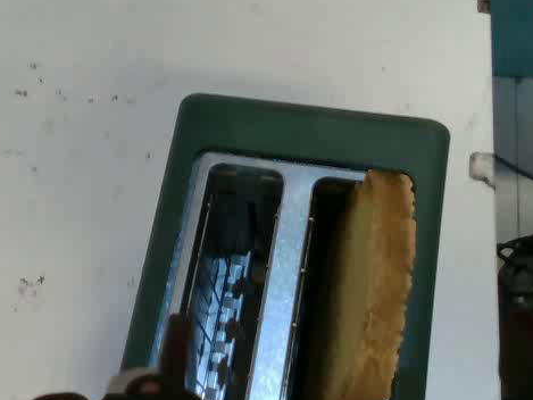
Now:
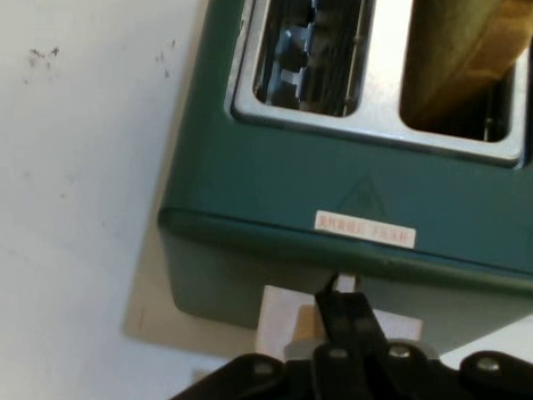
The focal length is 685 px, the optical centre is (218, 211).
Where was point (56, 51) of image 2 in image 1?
[42, 279]
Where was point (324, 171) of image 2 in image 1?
out of view
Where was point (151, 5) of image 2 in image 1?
[124, 231]
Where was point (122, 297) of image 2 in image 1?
out of view
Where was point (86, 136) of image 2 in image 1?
[65, 361]
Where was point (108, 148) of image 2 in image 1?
[84, 372]
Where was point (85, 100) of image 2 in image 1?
[65, 325]
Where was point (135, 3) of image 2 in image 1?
[111, 231]
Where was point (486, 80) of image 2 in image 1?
out of view
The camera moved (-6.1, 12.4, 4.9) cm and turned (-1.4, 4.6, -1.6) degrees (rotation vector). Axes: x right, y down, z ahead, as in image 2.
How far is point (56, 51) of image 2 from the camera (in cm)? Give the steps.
In image 1: (42, 279)
Lens distortion: small
With the camera's turn undone = (42, 279) rotated by (1.4, -4.6, 1.6) degrees = (-19, 258)
Disparity in y = 258 - 51 = 207 px
Pixels from centre = 258 - 211 = 47 px
Depth = (focal length * move down - pixels from centre * move ahead) / disparity = (685 * 12.4 - 47 * 4.9) / 207 = (8494 - 230.3) / 207 = 8263.7 / 207 = 39.9 cm
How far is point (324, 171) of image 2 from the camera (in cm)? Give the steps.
In image 1: out of view, so can't triangulate
Depth ~ 21.2 cm
